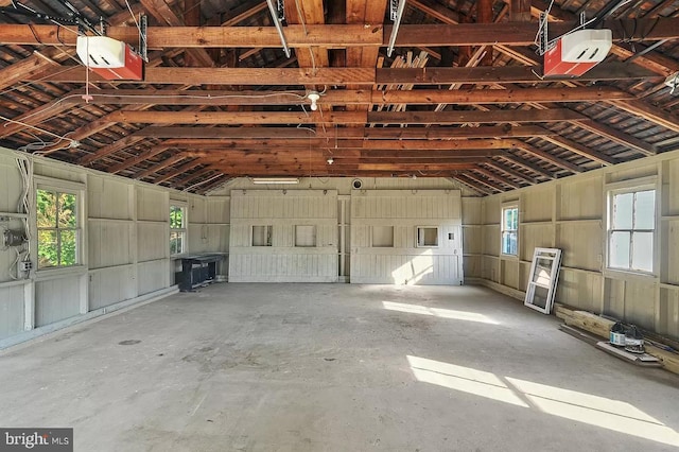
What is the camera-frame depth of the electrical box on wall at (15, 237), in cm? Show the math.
Edge pixels: (4, 237), (26, 237)
Actual span parallel to the image plane ≈ 31.1 cm
Span in pixels = 26 - 4 = 22 px
Focal length ≈ 330 px
Distance from the camera = focal length × actual span / span in pixels = 330 × 31.1 / 22 = 466.5 cm
